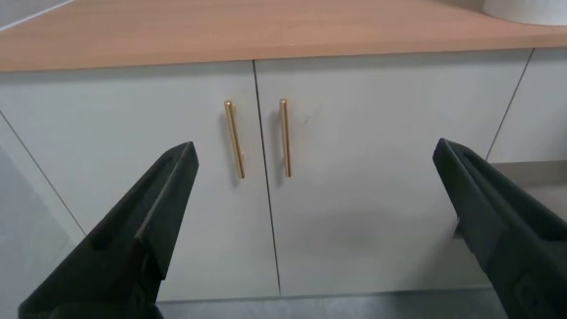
[request] From the camera, how far is the point at column 65, row 134 in mm? Answer in a sentence.
[reply] Seen from the camera, the point at column 65, row 134 lies at a depth of 519 mm.
[request] how far behind the cupboard doors @ column 274, row 210, depth-wise, is the point at column 415, row 259 in mm? Answer in a sentence.
[reply] Relative to the camera, the point at column 415, row 259 is deeper than the cupboard doors @ column 274, row 210 by 135 mm.
[request] depth of the point at column 378, row 215
I need it in mm. Answer in a sentence.
[reply] The camera sees the point at column 378, row 215 at a depth of 673 mm.
[request] Estimate how far from the lens the point at column 121, row 219 is. I need it in mm. Answer in a sentence.
[reply] The camera is separated from the point at column 121, row 219 by 86 mm.
[request] How far away from the viewer does the point at column 430, row 145 sit in mm? Answer in a sentence.
[reply] From the viewpoint of this photo, the point at column 430, row 145 is 554 mm away.
[request] Give me the range from the camera to the point at column 562, row 124. I need it in mm. Answer in a sentence.
[reply] In camera coordinates, the point at column 562, row 124 has a depth of 542 mm.
[request] Camera-to-point at column 366, row 302 range in mm? Answer in a sentence.
[reply] The point at column 366, row 302 appears at a camera distance of 966 mm.
